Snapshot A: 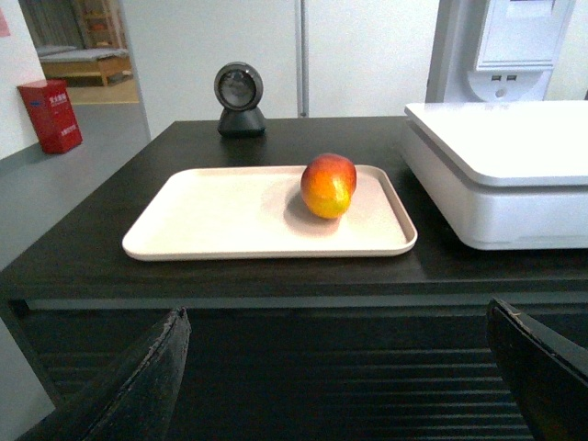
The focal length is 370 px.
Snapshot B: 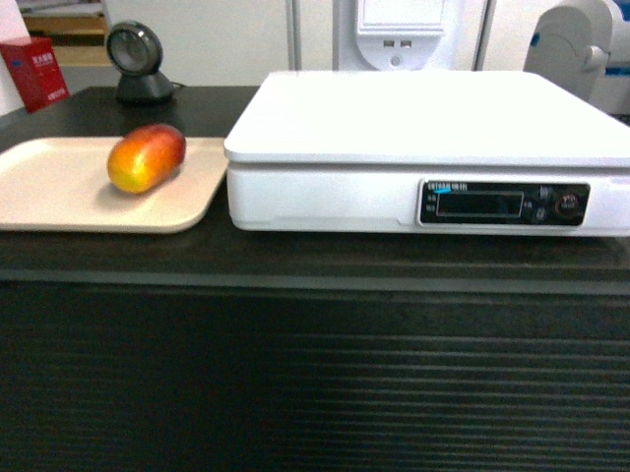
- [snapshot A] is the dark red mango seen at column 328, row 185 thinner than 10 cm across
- yes
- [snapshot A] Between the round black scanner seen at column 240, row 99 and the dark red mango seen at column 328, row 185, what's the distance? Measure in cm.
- approximately 39.8 cm
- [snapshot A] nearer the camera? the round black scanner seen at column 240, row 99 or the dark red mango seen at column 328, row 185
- the dark red mango
